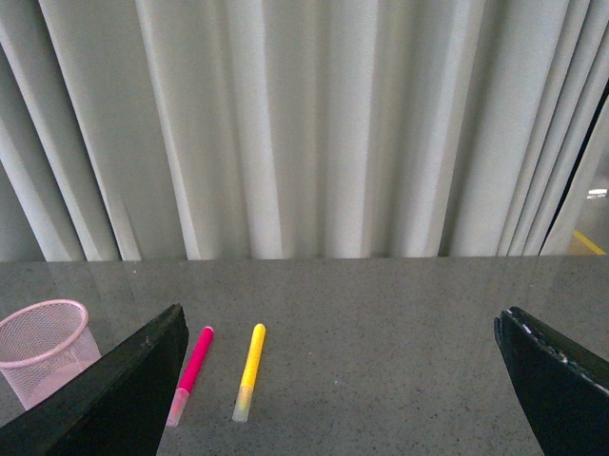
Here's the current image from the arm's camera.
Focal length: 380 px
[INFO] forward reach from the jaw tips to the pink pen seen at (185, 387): 20 cm
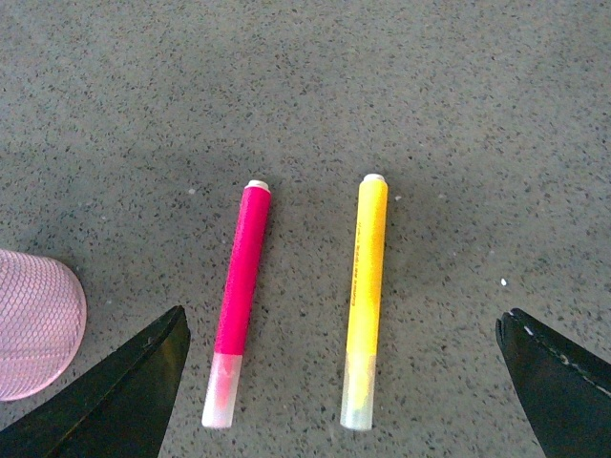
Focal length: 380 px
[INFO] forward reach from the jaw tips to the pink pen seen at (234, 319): 7 cm
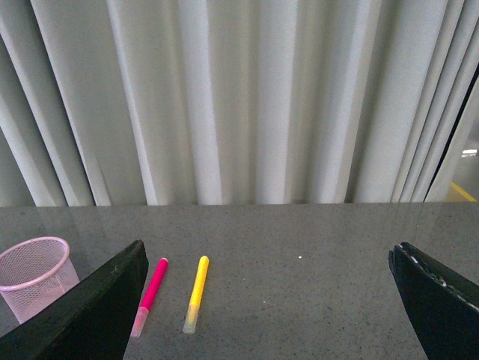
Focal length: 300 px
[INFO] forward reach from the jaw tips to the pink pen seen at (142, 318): 18 cm
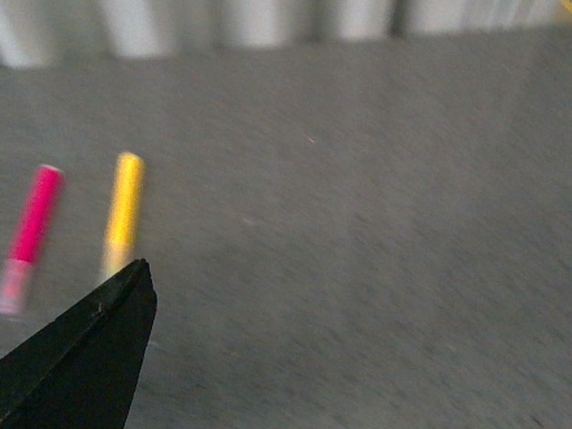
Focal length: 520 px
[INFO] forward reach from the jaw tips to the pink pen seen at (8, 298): 19 cm
